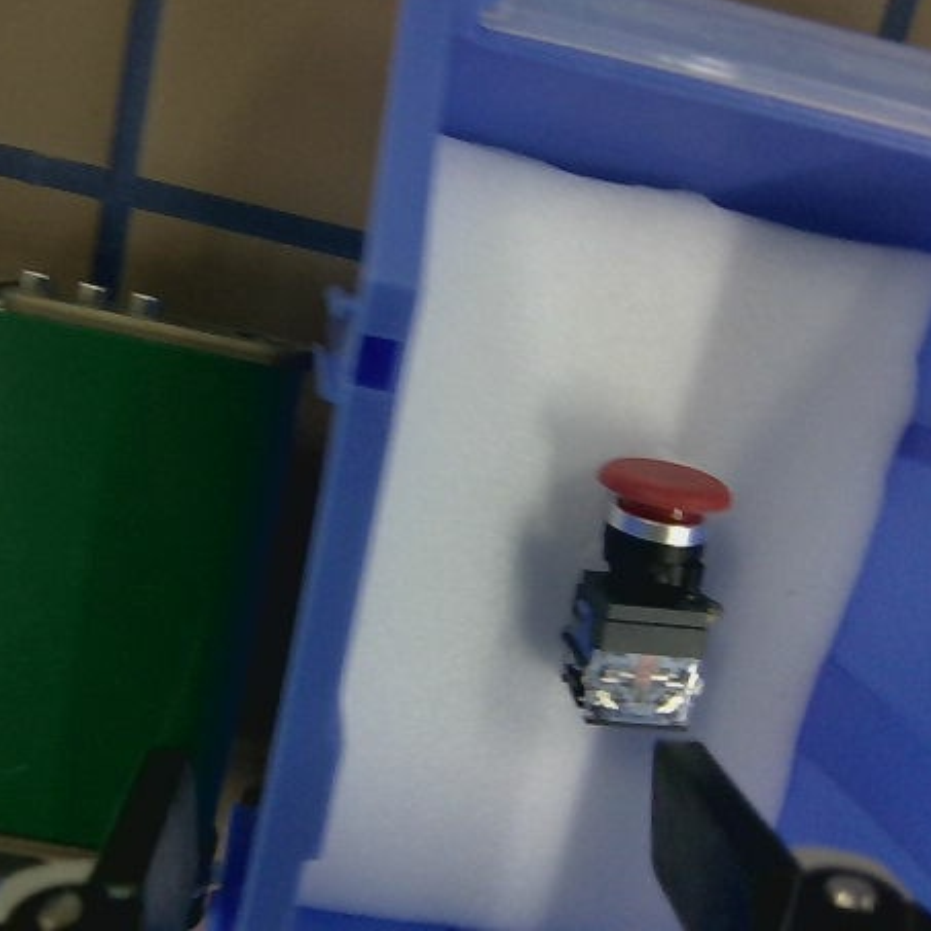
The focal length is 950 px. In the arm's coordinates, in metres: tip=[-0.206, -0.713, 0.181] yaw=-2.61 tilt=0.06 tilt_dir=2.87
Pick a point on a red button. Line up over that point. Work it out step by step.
Red button: at (658, 490)
Where the gripper would land: (368, 549)
Error right in the picture ≈ 0.085 m
Error up in the picture ≈ 0.024 m
Picture right, in the arm's axes = (cos(yaw), sin(yaw)) = (cos(-2.61), sin(-2.61)) = (-0.862, -0.507)
Picture up, in the arm's axes = (-sin(yaw), cos(yaw)) = (0.507, -0.862)
Move = error right · picture right + error up · picture up = 0.085 · (-0.862, -0.507) + 0.024 · (0.507, -0.862) = (-0.061, -0.064) m
Goal = tip + move = (-0.206, -0.713) + (-0.061, -0.064) = (-0.267, -0.777) m
Distance to move = √((-0.061)² + (-0.064)²) = 0.088 m
Lined up before the move (within 0.02 m)? 0.088 ≥ 0.02, so no
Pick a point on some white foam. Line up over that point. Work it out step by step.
White foam: at (603, 319)
Where the gripper would land: (368, 549)
Error right in the picture ≈ 0.077 m
Error up in the picture ≈ 0.074 m
Picture right, in the arm's axes = (cos(yaw), sin(yaw)) = (cos(-2.61), sin(-2.61)) = (-0.862, -0.507)
Picture up, in the arm's axes = (-sin(yaw), cos(yaw)) = (0.507, -0.862)
Move = error right · picture right + error up · picture up = 0.077 · (-0.862, -0.507) + 0.074 · (0.507, -0.862) = (-0.029, -0.103) m
Goal = tip + move = (-0.206, -0.713) + (-0.029, -0.103) = (-0.235, -0.816) m
Distance to move = √((-0.029)² + (-0.103)²) = 0.107 m
Lined up before the move (within 0.02 m)? 0.107 ≥ 0.02, so no
